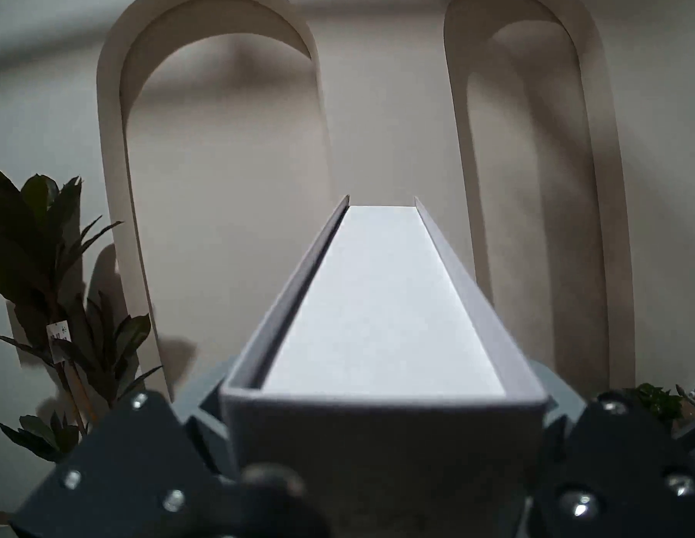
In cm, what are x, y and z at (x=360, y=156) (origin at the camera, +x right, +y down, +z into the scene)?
(4.2, -40.9, 134.3)

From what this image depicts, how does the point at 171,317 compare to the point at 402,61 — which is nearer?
the point at 402,61

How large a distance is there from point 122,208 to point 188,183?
0.259 metres

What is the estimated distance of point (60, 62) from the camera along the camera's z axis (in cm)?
116.9

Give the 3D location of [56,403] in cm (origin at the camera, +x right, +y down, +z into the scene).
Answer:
(-111.3, 52.4, 134.6)

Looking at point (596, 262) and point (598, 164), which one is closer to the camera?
point (598, 164)

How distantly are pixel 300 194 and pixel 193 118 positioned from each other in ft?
1.694

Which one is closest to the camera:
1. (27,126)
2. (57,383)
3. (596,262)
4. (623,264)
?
(27,126)

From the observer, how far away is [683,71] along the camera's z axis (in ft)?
4.763

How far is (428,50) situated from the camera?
4.311 ft

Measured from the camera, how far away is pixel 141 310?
1.436 m

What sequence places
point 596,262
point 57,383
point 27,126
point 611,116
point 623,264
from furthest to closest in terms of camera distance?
point 596,262
point 623,264
point 611,116
point 57,383
point 27,126

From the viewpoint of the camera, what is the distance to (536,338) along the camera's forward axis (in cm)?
172.5

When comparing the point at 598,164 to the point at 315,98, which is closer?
the point at 315,98

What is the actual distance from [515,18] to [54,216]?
2.010m

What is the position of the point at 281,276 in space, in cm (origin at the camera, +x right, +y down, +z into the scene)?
(-27.3, 3.4, 156.0)

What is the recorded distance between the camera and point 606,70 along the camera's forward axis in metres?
1.408

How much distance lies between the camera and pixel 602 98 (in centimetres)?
147.7

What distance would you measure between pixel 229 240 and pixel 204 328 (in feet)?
1.217

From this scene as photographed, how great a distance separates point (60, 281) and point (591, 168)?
2.253 m

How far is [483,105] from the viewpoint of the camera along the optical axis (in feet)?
5.109

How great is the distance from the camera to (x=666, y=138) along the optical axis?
4.850ft

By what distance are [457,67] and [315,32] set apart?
667 millimetres
